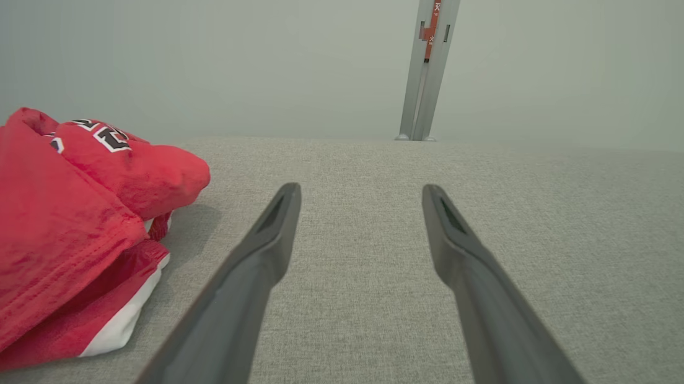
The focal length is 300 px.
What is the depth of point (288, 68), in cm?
66.5
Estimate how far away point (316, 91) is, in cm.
69.8
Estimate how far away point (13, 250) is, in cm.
14.6
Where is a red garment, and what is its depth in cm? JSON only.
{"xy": [61, 260], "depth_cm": 15.5}
